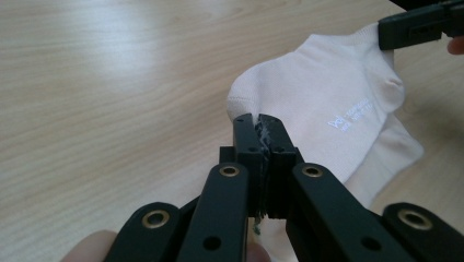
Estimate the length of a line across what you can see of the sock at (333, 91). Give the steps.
Real span ~ 7.2 cm
Edge pixels: (282, 56), (382, 125)
Span in pixels = sqrt((382 - 282)**2 + (125 - 56)**2) = 121 px
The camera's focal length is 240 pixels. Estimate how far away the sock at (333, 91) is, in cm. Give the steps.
Distance from the camera = focal length * real span / span in pixels = 240 * 7.2 / 121 = 14.3 cm
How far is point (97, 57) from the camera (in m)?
0.20
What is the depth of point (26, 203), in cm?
12.8
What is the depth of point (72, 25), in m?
0.22
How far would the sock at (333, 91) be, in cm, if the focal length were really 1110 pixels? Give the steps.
Distance from the camera = focal length * real span / span in pixels = 1110 * 7.2 / 121 = 66.0 cm
